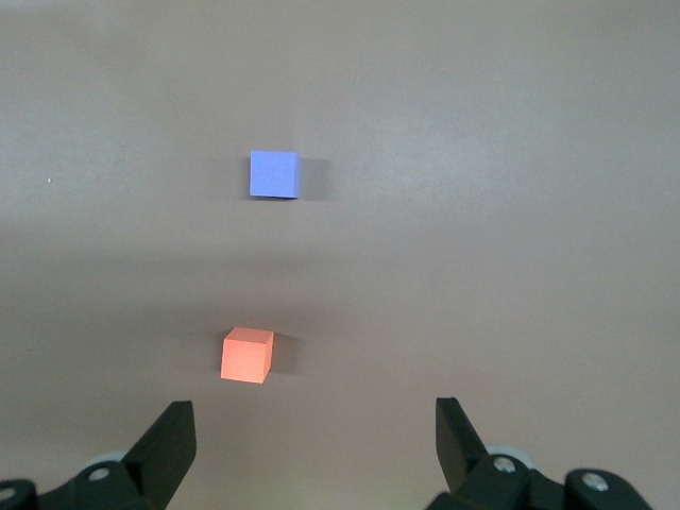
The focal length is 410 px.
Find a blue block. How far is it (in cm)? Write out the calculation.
Pixel: (274, 170)
Edge pixels: (251, 173), (298, 175)
Apparent size = √((298 - 251)² + (175 - 173)²) = 47 px
Physical size ≈ 6.3 cm
Distance from the camera = focal length · physical size / apparent size = 410 · 6.3 / 47 = 55.0 cm
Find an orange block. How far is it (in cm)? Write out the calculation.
Pixel: (247, 351)
Edge pixels: (244, 380), (249, 328)
Apparent size = √((249 - 244)² + (380 - 328)²) = 52 px
Physical size ≈ 7.8 cm
Distance from the camera = focal length · physical size / apparent size = 410 · 7.8 / 52 = 61.5 cm
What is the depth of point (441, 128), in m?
0.593
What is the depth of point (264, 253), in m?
0.627
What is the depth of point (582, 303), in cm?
62.7
